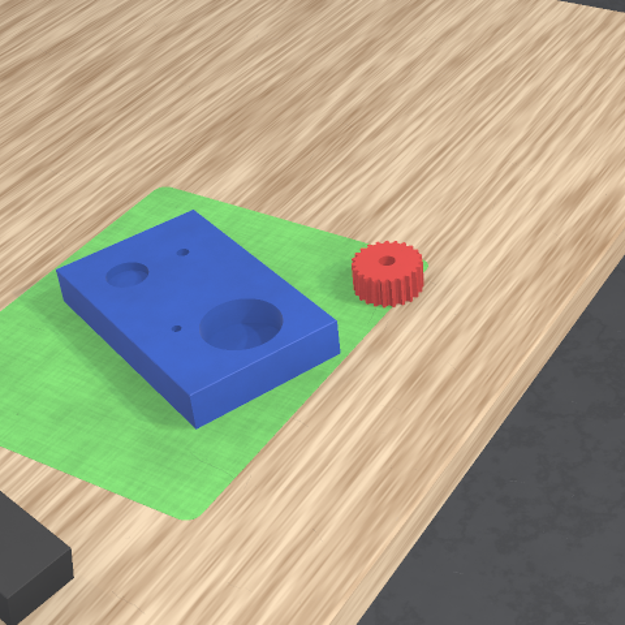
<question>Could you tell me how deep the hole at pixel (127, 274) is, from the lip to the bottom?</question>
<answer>0.7 cm</answer>
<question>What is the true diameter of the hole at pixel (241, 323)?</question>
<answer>5.4 cm</answer>
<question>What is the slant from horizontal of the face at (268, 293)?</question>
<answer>1°</answer>
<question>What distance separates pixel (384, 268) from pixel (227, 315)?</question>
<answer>11.0 cm</answer>
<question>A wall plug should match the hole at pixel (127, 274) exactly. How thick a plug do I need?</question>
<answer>2.9 cm</answer>
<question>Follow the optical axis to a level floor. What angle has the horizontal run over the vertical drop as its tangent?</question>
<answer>53°</answer>
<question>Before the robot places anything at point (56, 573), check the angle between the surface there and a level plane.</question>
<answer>78°</answer>
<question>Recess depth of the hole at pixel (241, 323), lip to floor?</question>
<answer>2.0 cm</answer>
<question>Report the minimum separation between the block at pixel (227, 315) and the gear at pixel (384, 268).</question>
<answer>4.4 cm</answer>
